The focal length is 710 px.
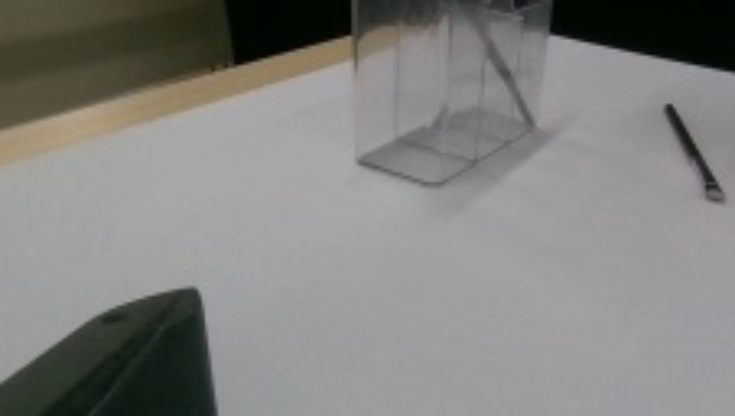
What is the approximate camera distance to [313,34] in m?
1.461

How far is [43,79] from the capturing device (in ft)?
5.251

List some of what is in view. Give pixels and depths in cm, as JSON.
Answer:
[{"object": "organizer", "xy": [447, 73], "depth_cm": 36.1}]

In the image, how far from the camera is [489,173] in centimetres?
40.9

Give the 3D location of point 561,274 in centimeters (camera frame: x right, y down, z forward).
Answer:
(8.9, 3.0, 31.4)

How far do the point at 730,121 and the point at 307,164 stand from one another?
0.309 metres

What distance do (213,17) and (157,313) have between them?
1863mm

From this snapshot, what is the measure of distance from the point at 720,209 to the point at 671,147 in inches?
3.43

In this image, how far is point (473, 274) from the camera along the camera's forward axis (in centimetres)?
31.5

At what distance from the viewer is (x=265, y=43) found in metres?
1.479

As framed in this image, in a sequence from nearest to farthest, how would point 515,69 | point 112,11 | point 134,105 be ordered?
point 515,69 → point 134,105 → point 112,11

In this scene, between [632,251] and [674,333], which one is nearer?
[674,333]

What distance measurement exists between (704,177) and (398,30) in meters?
0.201

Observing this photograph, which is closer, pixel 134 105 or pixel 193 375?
pixel 193 375

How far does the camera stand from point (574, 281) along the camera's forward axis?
30.8 cm

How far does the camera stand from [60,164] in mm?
415

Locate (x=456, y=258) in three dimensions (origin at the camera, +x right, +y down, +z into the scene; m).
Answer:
(0.043, 0.024, 0.326)

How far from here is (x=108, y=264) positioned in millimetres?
322
